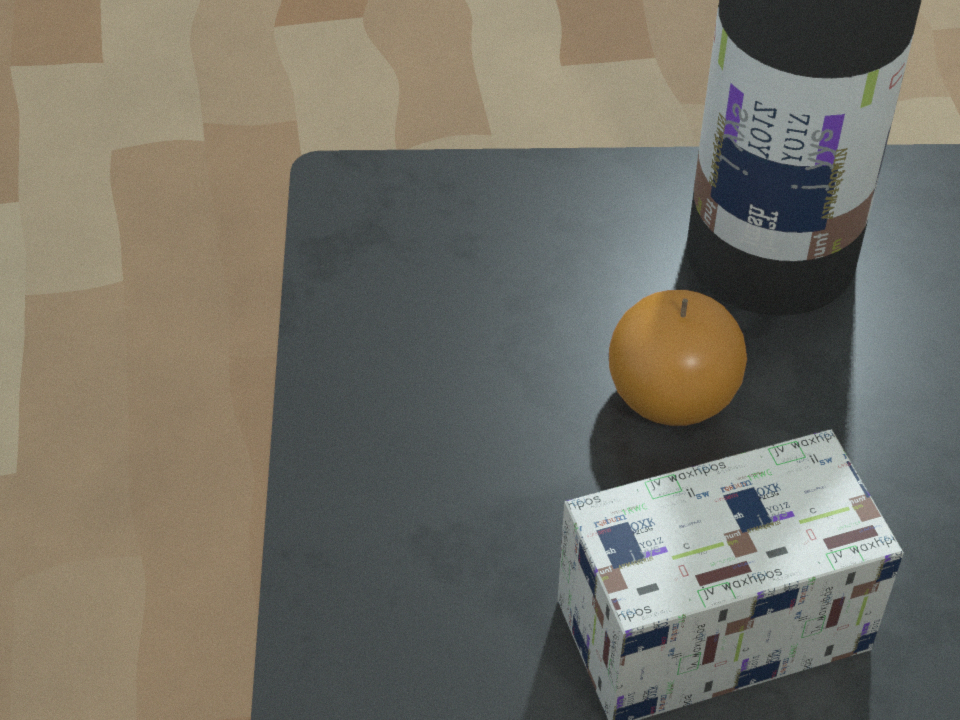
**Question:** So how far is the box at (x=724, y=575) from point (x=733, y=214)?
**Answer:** roughly 21.8 cm

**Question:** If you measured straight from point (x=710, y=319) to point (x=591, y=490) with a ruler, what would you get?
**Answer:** roughly 9.6 cm

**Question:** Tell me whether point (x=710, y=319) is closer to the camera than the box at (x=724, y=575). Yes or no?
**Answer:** no

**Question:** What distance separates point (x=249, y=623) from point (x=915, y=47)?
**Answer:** roughly 52.5 cm

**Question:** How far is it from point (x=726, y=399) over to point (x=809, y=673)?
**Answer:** roughly 13.4 cm

